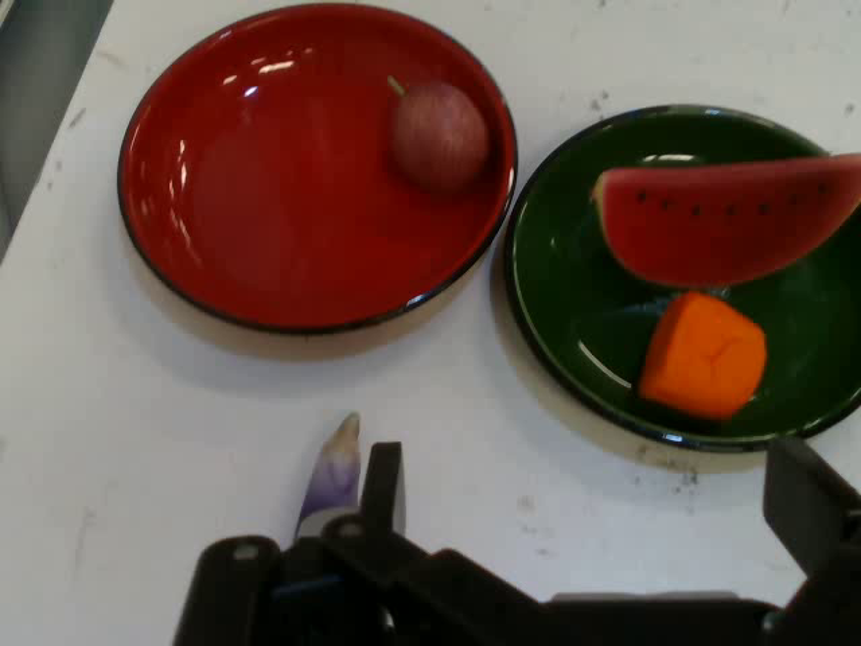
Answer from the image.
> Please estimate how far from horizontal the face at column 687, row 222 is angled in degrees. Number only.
66
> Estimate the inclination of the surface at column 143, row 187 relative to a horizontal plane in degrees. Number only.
60
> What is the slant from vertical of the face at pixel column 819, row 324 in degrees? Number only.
84
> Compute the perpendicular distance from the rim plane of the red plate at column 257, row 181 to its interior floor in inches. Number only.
1.6
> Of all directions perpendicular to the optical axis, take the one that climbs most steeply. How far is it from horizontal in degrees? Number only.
26
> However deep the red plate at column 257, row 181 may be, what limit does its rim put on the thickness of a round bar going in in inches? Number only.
9.0
